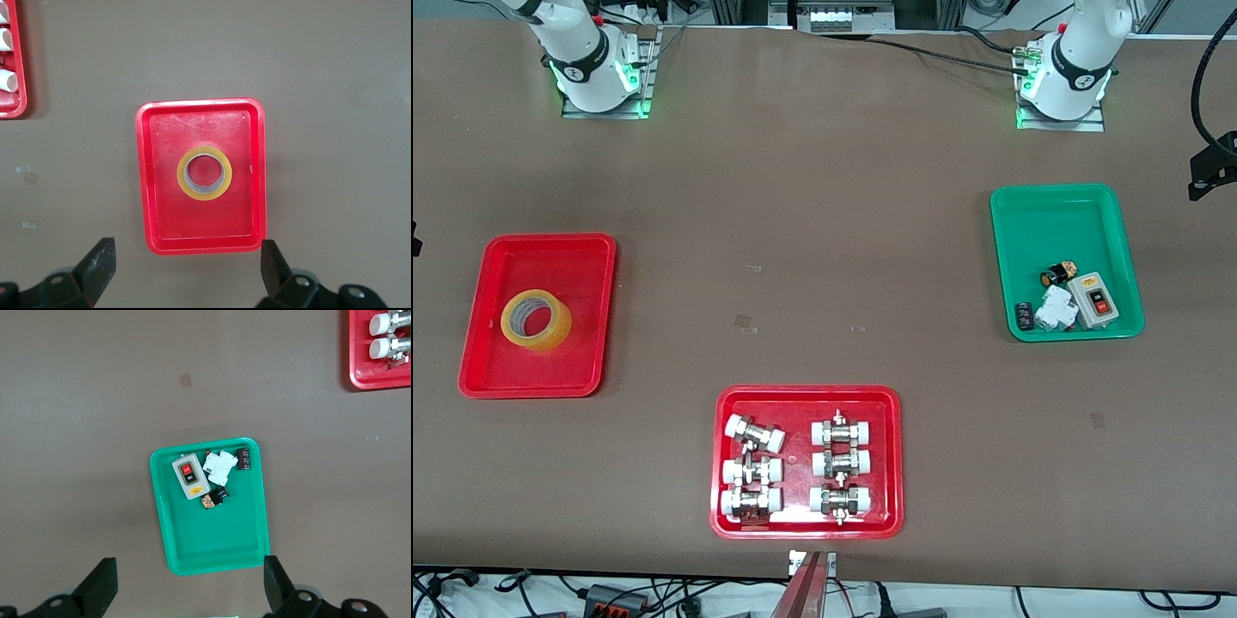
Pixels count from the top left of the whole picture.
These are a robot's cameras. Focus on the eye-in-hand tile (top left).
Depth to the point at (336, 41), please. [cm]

51.6 centimeters

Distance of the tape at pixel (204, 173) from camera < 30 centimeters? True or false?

false

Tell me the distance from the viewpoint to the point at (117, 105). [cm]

53.5 centimeters

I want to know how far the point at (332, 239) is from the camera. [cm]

57.0 centimeters

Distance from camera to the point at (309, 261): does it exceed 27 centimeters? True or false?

true

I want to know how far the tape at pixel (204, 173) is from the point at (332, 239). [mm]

333 millimeters

